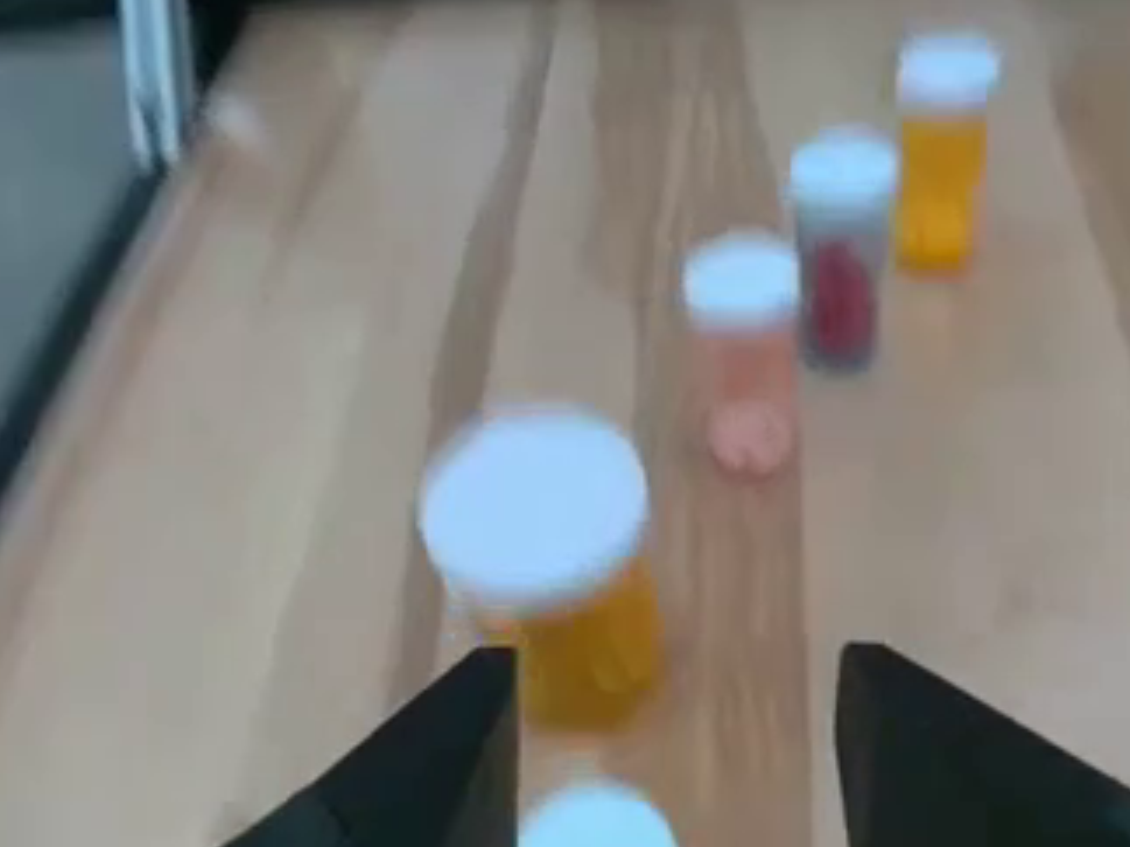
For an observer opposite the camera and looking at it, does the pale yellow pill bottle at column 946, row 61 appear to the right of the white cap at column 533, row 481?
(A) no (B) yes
(A) no
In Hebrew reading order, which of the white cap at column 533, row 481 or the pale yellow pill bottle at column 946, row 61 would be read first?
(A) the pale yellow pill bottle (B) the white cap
(A) the pale yellow pill bottle
